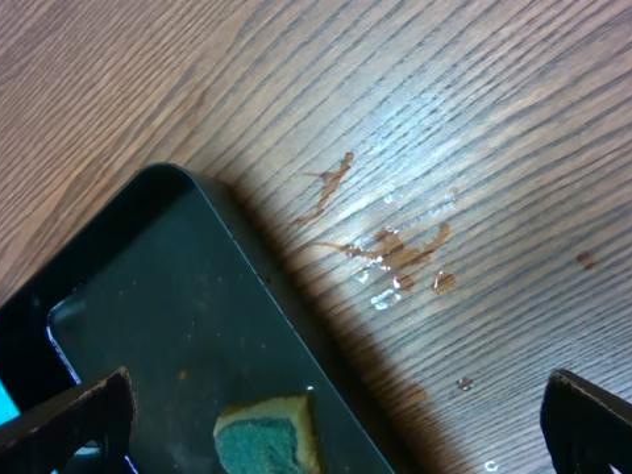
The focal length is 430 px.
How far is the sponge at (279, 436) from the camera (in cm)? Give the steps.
Real size ≈ 5.6 cm
Endpoints: (215, 443), (316, 433)
Apparent size = √((316 − 215)² + (443 − 433)²) = 101 px
Depth = focal length × real size ÷ apparent size = 430 × 5.6 ÷ 101 = 23.8 cm
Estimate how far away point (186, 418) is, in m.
0.267
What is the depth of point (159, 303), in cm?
26.3
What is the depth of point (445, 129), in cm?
20.9
